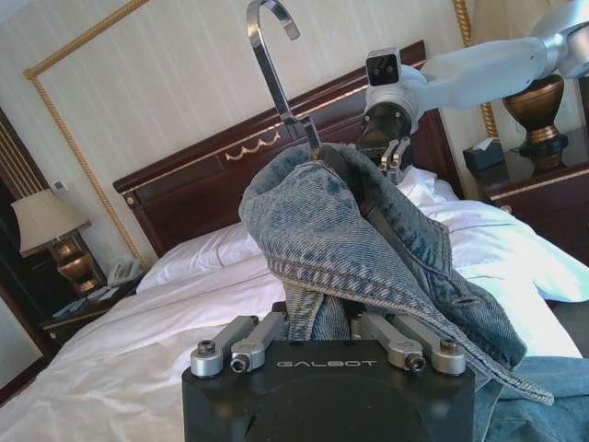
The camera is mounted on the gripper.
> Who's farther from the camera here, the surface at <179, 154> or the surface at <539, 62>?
the surface at <179, 154>
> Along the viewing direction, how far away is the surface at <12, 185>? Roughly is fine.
2.5 m
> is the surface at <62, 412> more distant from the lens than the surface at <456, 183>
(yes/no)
no
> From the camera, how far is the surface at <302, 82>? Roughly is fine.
1.9 m
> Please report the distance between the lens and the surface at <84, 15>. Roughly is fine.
2.0 m
